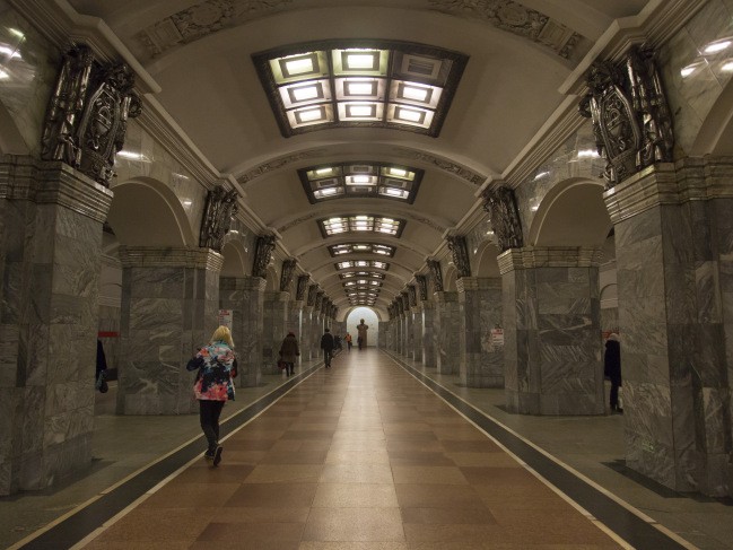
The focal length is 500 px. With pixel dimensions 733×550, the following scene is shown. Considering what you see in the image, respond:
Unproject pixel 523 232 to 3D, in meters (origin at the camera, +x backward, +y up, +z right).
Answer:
(-9.12, 0.79, 2.87)

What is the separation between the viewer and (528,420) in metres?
8.02

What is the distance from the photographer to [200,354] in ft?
17.3

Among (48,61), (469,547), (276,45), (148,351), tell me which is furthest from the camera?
(148,351)

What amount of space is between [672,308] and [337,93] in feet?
19.8

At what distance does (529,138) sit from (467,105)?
1147 millimetres

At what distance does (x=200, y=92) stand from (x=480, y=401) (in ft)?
25.5

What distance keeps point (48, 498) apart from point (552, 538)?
13.2 feet

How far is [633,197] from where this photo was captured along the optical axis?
16.6 ft

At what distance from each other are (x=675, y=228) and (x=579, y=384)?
4584 millimetres

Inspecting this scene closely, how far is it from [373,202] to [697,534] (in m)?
12.3

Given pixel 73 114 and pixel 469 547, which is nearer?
pixel 469 547

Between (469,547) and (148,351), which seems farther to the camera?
(148,351)

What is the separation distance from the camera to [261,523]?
11.8 ft

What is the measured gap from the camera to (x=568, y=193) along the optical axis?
762 centimetres

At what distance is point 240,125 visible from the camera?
337 inches

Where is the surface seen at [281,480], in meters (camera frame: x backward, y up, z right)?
(-4.64, -1.93, -0.80)

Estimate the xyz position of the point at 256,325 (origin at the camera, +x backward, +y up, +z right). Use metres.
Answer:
(-12.98, -1.34, -2.89)

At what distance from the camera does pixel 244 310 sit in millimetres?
13048

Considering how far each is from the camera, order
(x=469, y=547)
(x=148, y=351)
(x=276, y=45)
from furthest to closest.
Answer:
(x=148, y=351), (x=276, y=45), (x=469, y=547)

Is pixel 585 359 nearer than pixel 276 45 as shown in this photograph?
No

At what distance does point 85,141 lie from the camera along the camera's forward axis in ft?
16.2

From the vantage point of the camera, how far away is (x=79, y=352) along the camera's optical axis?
501cm
